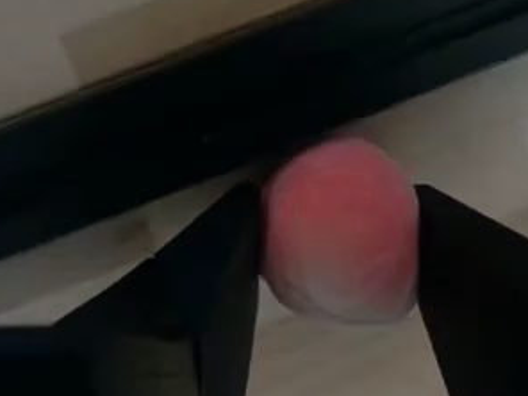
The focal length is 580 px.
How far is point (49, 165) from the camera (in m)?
0.090
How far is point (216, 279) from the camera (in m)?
0.069
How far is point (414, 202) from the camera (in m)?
0.090
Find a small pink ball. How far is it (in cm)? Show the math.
Pixel: (339, 247)
Endpoints: (338, 317), (343, 137)
Size in the image = √((343 − 338)² + (317 − 137)²) = 180 px
Physical size ≈ 2.8 cm
Distance = focal length × physical size ÷ size in the image = 580 × 2.8 ÷ 180 = 9.0 cm
